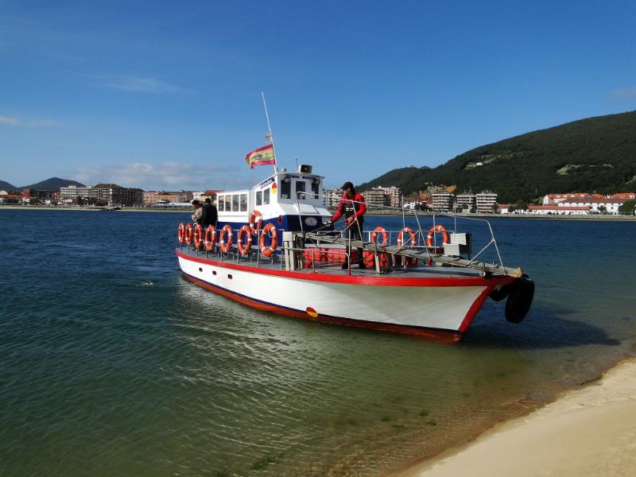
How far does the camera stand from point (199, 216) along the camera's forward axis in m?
19.7

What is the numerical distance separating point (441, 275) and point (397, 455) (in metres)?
5.88

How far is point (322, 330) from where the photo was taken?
13.0m

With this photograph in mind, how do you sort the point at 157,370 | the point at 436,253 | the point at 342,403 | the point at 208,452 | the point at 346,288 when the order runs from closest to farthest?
the point at 208,452, the point at 342,403, the point at 157,370, the point at 346,288, the point at 436,253

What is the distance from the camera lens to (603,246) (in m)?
47.5

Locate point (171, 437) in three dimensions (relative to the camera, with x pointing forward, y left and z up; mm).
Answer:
(7395, 2409, -3271)

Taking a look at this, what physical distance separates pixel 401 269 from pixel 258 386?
18.1 feet

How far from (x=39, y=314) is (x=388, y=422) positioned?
1238 centimetres

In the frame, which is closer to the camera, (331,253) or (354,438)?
(354,438)

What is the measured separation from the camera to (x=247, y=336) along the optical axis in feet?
41.9

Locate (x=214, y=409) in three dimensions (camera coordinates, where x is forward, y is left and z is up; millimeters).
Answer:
(8344, 1923, -3175)

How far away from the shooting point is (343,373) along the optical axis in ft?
33.2

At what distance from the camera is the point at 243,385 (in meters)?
9.39

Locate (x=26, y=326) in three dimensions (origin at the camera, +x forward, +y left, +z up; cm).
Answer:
(1329, 860, -259)

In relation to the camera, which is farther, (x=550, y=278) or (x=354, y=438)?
(x=550, y=278)

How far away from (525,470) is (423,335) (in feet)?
20.3

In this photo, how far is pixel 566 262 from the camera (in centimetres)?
3219

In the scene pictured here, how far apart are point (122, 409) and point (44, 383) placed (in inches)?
90.0

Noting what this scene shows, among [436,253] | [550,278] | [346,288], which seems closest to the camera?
[346,288]

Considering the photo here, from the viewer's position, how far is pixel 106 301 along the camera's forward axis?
16.8 metres

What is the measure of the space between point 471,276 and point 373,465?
638cm

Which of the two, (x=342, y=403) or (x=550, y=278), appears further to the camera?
(x=550, y=278)

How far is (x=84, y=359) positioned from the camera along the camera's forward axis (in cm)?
1068
